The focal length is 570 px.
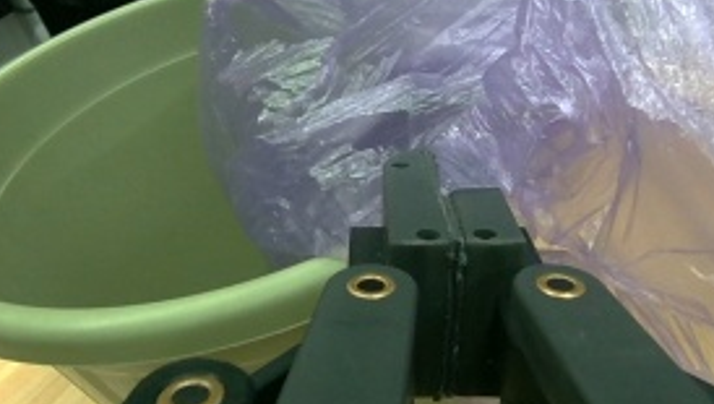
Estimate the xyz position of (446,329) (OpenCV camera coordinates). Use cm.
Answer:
(1.4, 2.0, 8.7)

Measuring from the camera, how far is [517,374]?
77mm

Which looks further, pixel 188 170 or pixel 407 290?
pixel 188 170

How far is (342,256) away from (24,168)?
184 mm

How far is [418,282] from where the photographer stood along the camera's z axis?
3.32 inches

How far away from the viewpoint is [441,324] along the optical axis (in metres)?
0.09

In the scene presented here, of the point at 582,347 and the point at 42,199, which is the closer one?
the point at 582,347

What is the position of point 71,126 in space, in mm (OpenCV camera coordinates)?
(-126, -34, 256)

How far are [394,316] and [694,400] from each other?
33 mm

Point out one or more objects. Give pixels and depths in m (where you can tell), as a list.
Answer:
- bucket (95, 319): 0.118 m
- bag (642, 139)

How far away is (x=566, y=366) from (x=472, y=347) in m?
0.03

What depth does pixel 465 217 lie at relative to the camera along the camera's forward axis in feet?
0.29

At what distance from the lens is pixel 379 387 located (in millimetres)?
58

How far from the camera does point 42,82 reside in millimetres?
243

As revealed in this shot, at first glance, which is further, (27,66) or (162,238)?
(162,238)

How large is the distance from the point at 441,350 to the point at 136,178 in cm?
23.4

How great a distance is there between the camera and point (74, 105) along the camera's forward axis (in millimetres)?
257

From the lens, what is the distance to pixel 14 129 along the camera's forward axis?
232 mm
